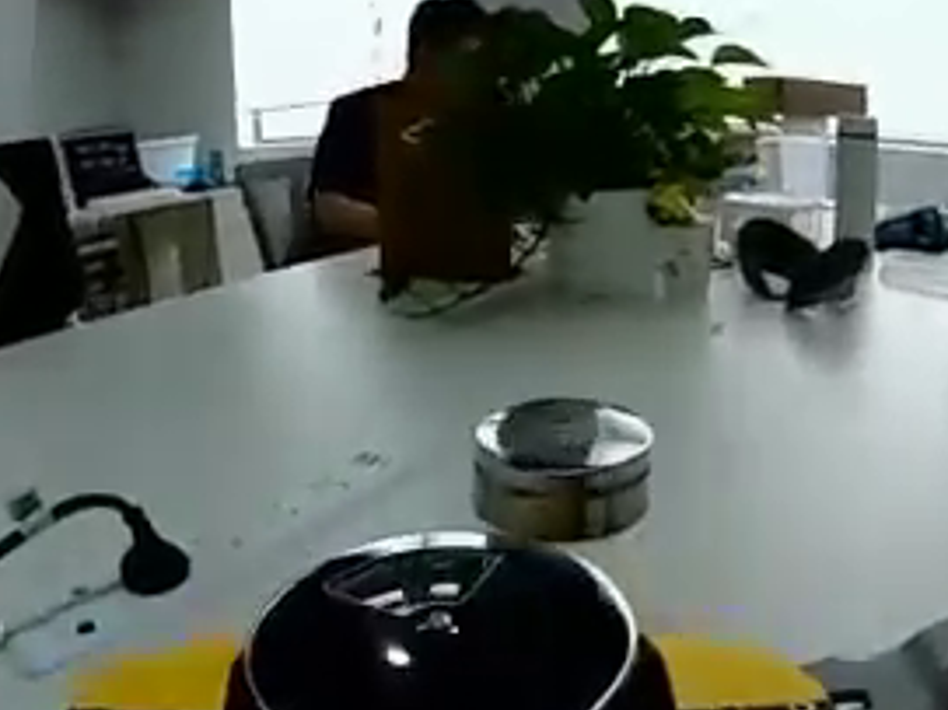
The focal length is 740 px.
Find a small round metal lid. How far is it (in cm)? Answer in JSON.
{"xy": [557, 438], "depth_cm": 21.6}
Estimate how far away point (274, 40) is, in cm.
374.7
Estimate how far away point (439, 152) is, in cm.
86.8
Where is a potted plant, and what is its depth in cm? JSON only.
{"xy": [589, 131], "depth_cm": 80.8}
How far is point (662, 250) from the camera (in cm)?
82.5
